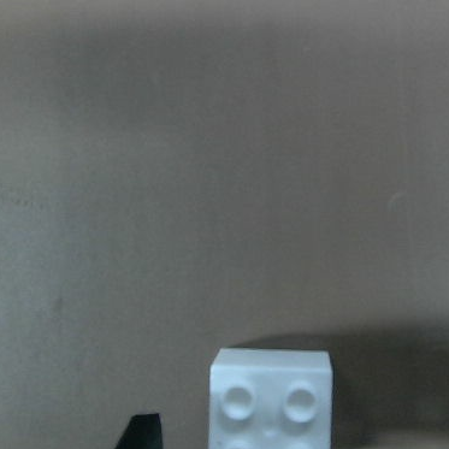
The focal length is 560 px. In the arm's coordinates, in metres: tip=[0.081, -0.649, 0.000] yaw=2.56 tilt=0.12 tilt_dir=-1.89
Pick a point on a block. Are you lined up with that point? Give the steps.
Block: pixel (270, 395)
Where the gripper would land: (328, 423)
Error right in the image ≈ -0.015 m
Error up in the image ≈ 0.013 m
Image right, in the arm's axes = (cos(yaw), sin(yaw)) = (cos(2.56), sin(2.56)) = (-0.836, 0.549)
Image up, in the arm's axes = (-sin(yaw), cos(yaw)) = (-0.549, -0.836)
Move = error right * image right + error up * image up = -0.015 * (-0.836, 0.549) + 0.013 * (-0.549, -0.836) = (0.005, -0.019) m
Goal = tip + move = (0.081, -0.649) + (0.005, -0.019) = (0.086, -0.668) m
Length of the move = sqrt(0.005^2 + (-0.019)^2) = 0.01965 m
Lined up (within 0.02 m)? 0.01965 < 0.02, so yes
